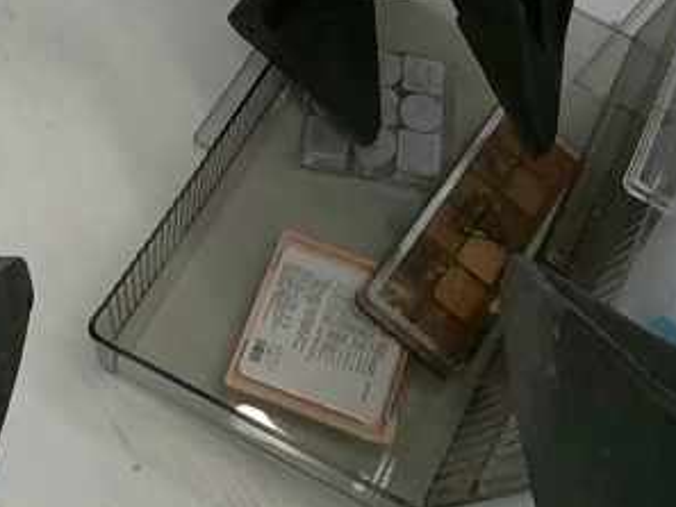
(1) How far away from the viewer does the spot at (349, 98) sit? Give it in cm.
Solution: 36.9 cm
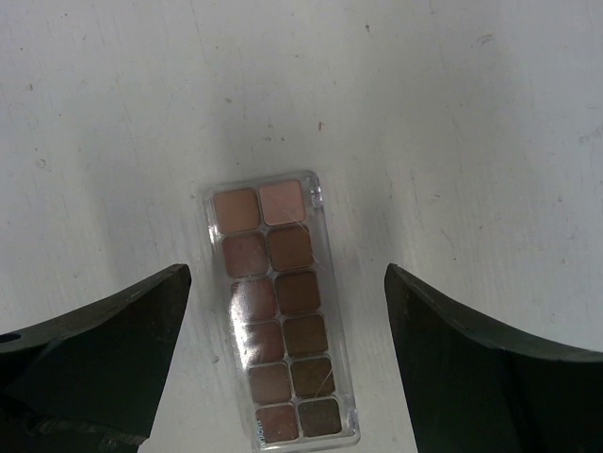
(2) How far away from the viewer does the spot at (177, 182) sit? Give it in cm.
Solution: 17.0 cm
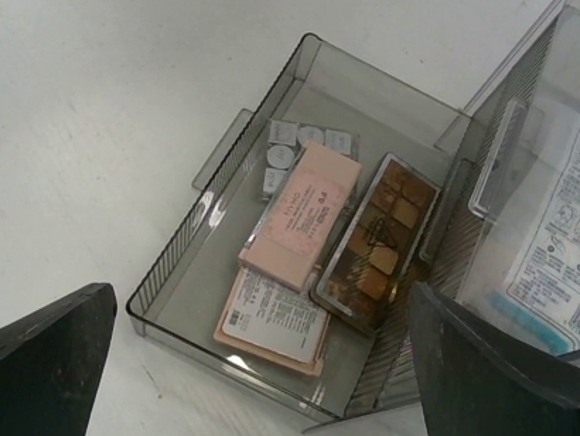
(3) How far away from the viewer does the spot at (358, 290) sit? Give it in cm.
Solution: 35.8 cm
